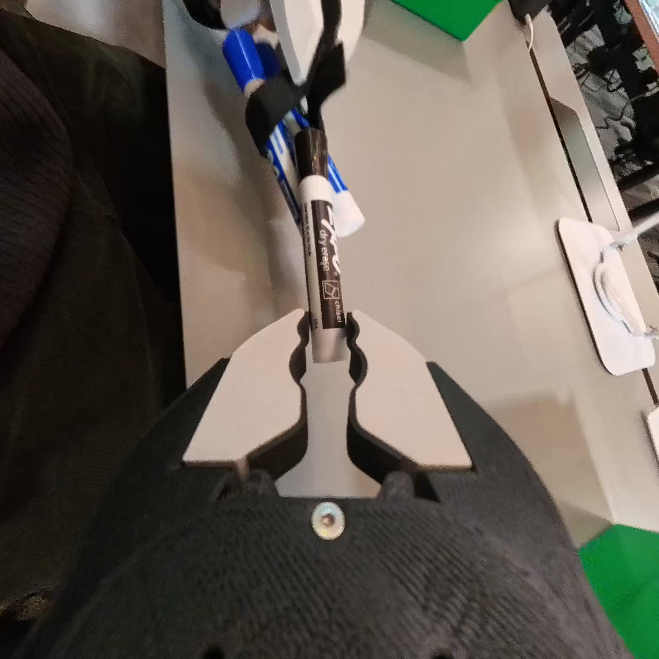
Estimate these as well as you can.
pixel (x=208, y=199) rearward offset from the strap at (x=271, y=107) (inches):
1.7
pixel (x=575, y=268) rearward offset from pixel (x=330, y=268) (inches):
9.5
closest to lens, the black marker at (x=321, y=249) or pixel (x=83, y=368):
black marker at (x=321, y=249)
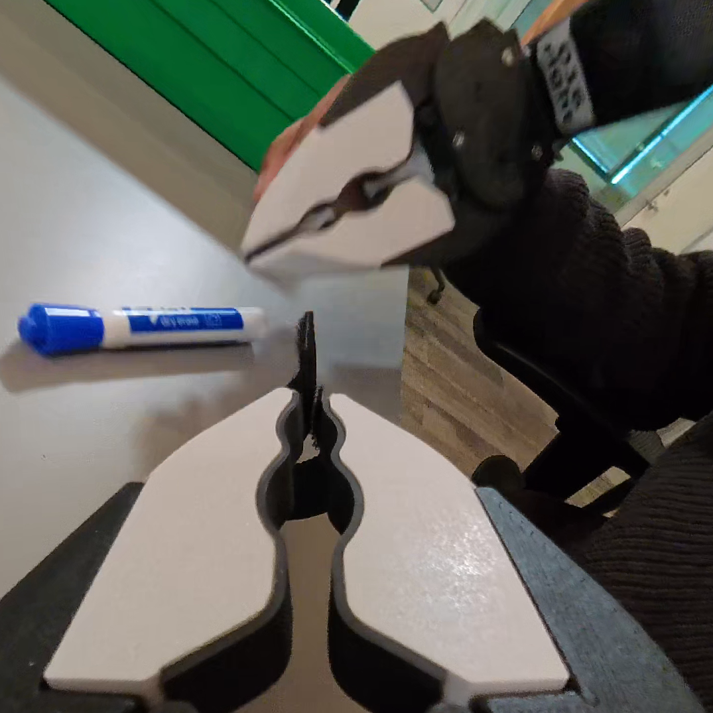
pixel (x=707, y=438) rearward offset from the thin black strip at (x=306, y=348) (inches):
7.5
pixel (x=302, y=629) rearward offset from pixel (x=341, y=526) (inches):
3.3
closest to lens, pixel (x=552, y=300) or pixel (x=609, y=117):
pixel (x=609, y=117)
